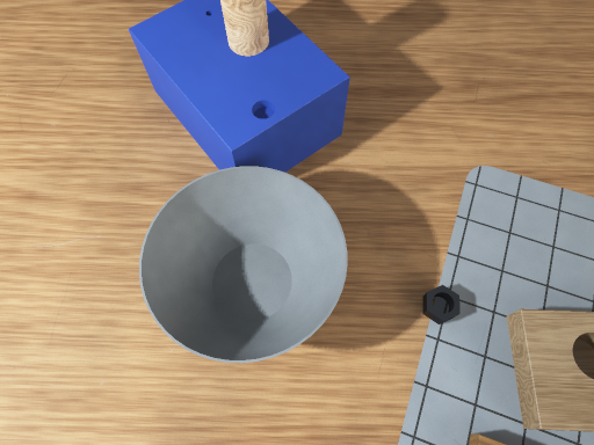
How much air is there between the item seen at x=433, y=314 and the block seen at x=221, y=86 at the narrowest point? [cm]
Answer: 12.3 centimetres
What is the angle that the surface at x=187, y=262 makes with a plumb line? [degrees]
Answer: 35 degrees
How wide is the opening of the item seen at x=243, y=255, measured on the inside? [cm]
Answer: 10.7 centimetres
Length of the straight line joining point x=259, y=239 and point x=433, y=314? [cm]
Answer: 11.5 centimetres
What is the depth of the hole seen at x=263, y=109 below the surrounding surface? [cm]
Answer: 0.7 centimetres
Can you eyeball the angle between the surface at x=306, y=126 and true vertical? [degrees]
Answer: 0 degrees
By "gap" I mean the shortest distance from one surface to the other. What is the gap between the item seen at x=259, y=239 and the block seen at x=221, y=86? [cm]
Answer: 0.4 centimetres
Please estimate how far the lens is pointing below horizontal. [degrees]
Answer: 66 degrees
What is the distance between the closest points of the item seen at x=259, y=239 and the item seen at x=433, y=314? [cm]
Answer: 6.3 centimetres
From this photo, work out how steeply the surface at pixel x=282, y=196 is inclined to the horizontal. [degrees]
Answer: 60 degrees
